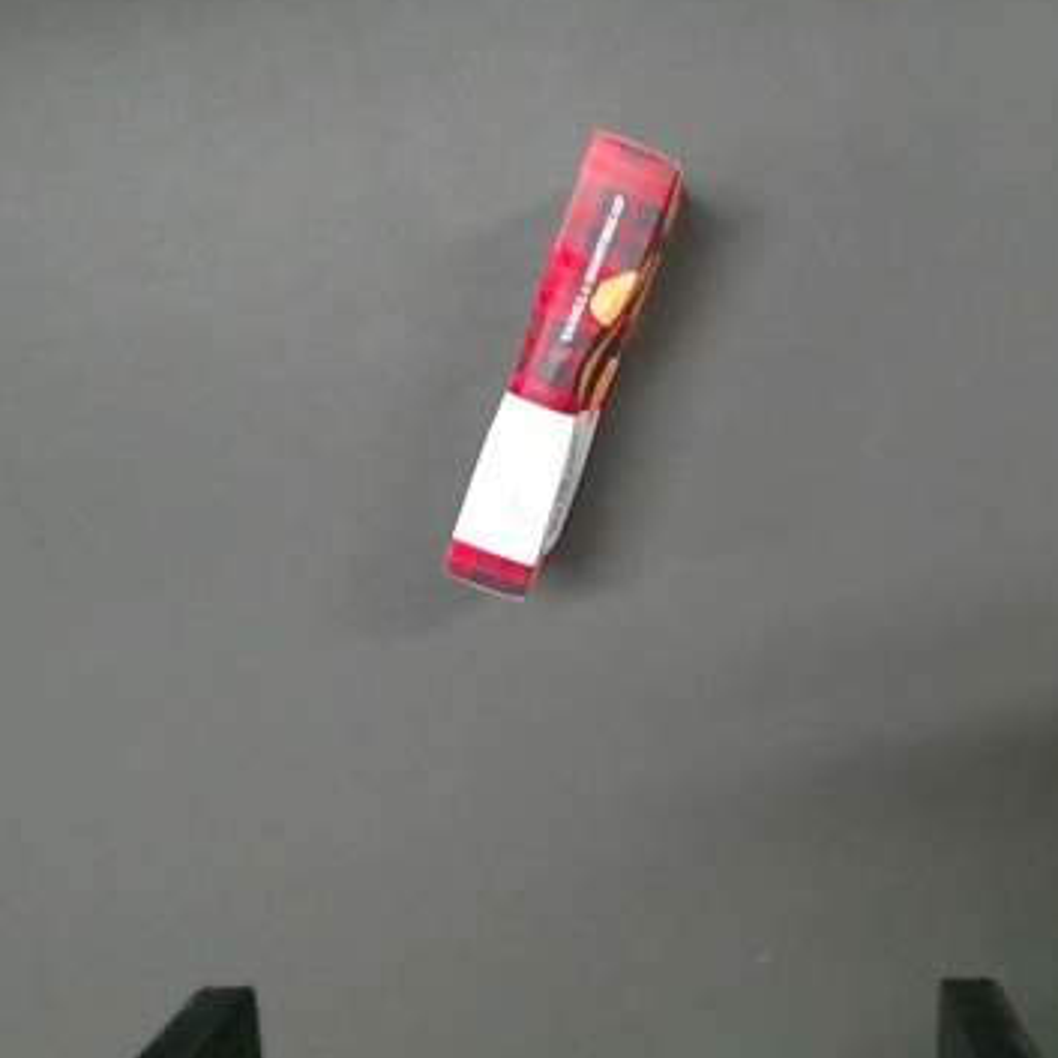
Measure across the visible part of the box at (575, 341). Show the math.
Real size ≈ 21.2 cm
Opposite edges: (488, 588), (644, 147)
Size in the image = sqrt((644 - 488)^2 + (588 - 147)^2) = 468 px
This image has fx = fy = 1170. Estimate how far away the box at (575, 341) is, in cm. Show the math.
Distance = focal length * real size / size in the image = 1170 * 21.2 / 468 = 53.0 cm
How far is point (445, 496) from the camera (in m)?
0.645
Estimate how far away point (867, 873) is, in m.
0.699
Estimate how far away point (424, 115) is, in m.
0.596
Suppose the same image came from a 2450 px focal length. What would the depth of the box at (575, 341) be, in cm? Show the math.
Distance = focal length * real size / size in the image = 2450 * 21.2 / 468 = 111.0 cm
